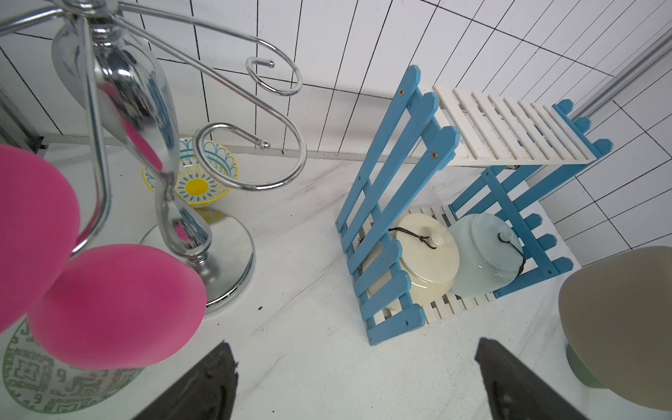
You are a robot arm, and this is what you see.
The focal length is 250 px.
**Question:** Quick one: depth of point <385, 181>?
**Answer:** Its depth is about 288 millimeters.

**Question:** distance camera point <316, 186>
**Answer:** I'd say 495 millimeters.

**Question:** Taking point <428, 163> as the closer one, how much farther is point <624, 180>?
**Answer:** About 357 millimeters further away.

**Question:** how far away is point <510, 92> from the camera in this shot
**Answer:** It's 551 millimeters away.

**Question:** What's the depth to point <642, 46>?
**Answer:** The depth is 510 millimeters.

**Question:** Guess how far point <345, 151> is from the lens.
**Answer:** Around 572 millimeters.

